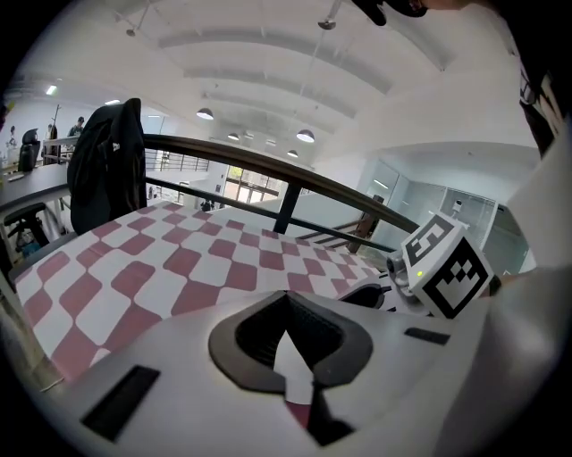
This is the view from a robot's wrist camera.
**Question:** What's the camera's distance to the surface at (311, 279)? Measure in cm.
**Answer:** 33.7

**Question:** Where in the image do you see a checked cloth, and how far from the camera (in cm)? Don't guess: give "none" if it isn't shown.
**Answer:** (178, 267), 21.9 cm

